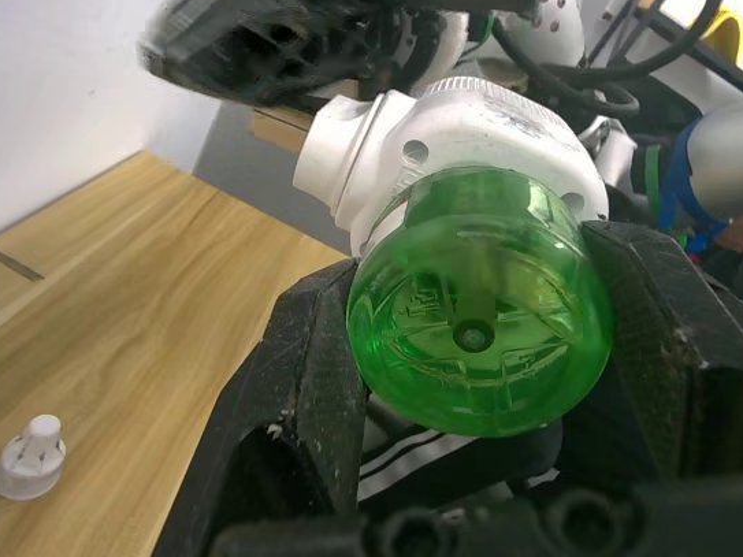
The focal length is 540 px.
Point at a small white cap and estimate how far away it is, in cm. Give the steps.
Position in the image: (30, 455)
Edge pixels: (14, 499), (52, 416)
Apparent span = sqrt((52 - 14)^2 + (499 - 416)^2) = 91 px
True span: about 3.8 cm
Distance = focal length * true span / apparent span = 540 * 3.8 / 91 = 22.5 cm
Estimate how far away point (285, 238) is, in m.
0.512
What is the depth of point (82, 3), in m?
0.356
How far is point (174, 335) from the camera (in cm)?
34.8
